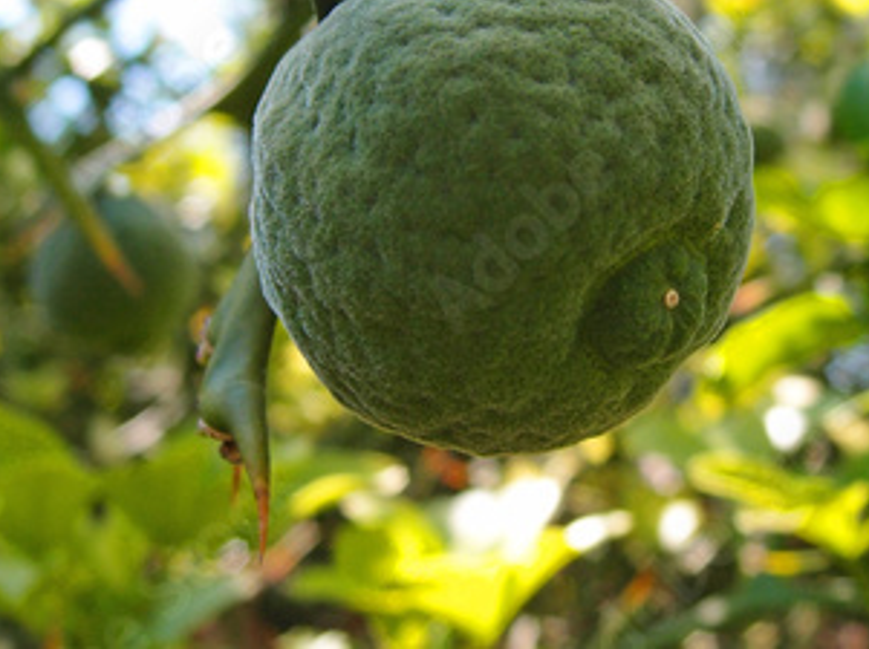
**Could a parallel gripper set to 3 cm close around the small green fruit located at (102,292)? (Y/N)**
N

